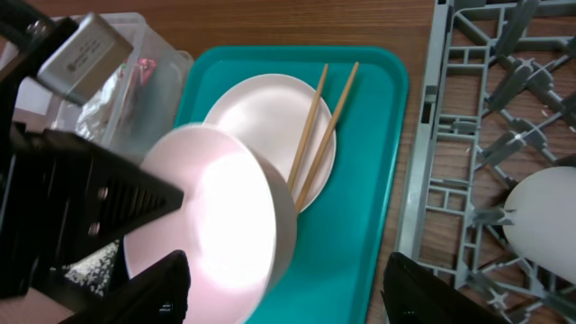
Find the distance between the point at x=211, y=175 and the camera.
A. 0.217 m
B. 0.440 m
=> A
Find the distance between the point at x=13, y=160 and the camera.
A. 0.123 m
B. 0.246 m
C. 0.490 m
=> A
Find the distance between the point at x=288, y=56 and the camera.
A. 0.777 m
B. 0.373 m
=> B
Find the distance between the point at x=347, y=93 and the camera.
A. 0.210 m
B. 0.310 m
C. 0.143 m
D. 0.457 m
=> B
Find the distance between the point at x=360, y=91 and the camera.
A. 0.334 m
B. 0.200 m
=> A
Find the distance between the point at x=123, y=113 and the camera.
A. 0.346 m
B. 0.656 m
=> A
